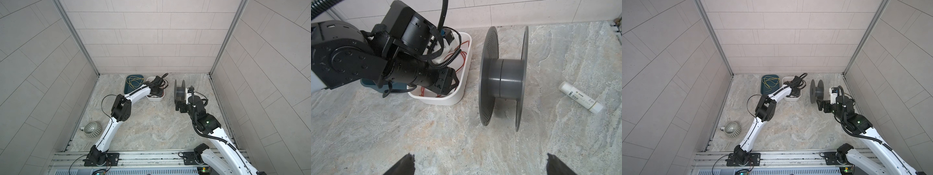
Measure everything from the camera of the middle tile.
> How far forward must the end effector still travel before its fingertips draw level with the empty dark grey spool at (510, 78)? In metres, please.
It's 0.172 metres.
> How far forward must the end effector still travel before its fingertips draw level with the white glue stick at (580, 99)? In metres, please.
It's 0.211 metres.
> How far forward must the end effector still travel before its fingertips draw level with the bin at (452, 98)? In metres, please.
It's 0.248 metres.
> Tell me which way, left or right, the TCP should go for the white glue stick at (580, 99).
Right for the white glue stick at (580, 99).
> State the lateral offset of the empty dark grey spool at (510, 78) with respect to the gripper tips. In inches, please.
My estimate is 2.4 inches to the right.
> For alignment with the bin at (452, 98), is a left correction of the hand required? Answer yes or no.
Yes
